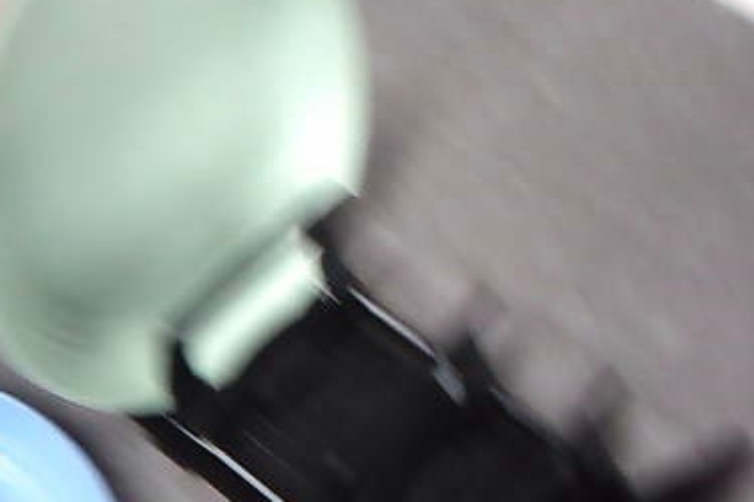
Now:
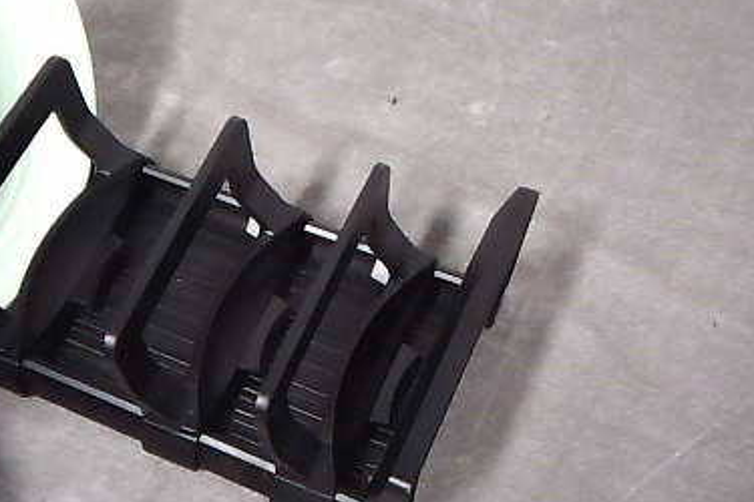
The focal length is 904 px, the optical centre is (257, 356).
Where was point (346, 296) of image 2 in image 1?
[524, 477]
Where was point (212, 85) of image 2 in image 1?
[427, 236]
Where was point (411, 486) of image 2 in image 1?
out of view
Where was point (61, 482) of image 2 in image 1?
out of view
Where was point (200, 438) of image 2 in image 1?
out of view
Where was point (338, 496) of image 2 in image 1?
out of view
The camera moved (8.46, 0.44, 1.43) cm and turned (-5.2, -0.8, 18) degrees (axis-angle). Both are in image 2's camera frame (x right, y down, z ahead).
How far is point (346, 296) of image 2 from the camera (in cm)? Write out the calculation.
Same point in image 1: (524, 477)
Lens distortion: small
With the camera's turn undone = (524, 477) rotated by (5.2, 0.8, -18) degrees = (548, 306)
Shift in x = 548 − 346 = 202 px
Pixels from centre = 548 − 257 = 291 px
Depth = (focal length × move right − pixels from centre × move ahead) ÷ shift = (904 × 8.46 − 291 × 1.43) ÷ 202 = (7647.84 − 416.13) ÷ 202 = 7231.71 ÷ 202 = 35.8 cm
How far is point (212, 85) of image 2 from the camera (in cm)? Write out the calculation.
Same point in image 1: (427, 236)
Lens distortion: small
With the camera's turn undone = (427, 236) rotated by (5.2, 0.8, -18) degrees = (384, 102)
Shift in x = 384 − 212 = 172 px
Pixels from centre = 384 − 257 = 127 px
Depth = (focal length × move right − pixels from centre × move ahead) ÷ shift = (904 × 8.46 − 127 × 1.43) ÷ 172 = (7647.84 − 181.61) ÷ 172 = 7466.23 ÷ 172 = 43.4 cm
